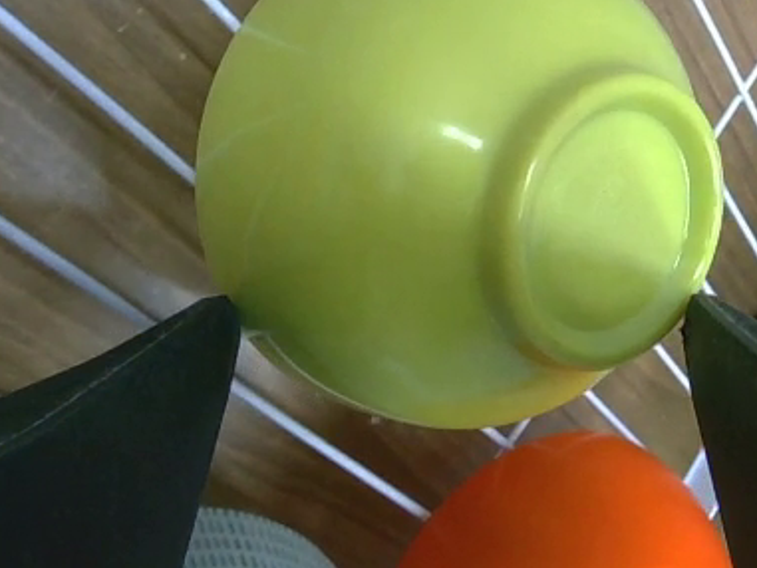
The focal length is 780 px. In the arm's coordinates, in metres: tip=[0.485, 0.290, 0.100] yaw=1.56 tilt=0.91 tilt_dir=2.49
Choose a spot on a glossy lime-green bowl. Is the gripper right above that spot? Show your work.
Glossy lime-green bowl: at (457, 167)
Where the gripper would land: (456, 313)
Offset right in the image ~ -0.016 m
Offset up in the image ~ 0.032 m
Image right, in the arm's axes = (cos(yaw), sin(yaw)) = (cos(1.56), sin(1.56)) = (0.011, 1.000)
Image up, in the arm's axes = (-sin(yaw), cos(yaw)) = (-1.000, 0.011)
Move = offset right * image right + offset up * image up = -0.016 * (0.011, 1.000) + 0.032 * (-1.000, 0.011) = (-0.032, -0.016) m
Goal = tip + move = (0.485, 0.290) + (-0.032, -0.016) = (0.453, 0.274) m
Distance to move = sqrt((-0.032)**2 + (-0.016)**2) = 0.036 m
Lined up (within 0.02 m)? 0.036 >= 0.02, so no
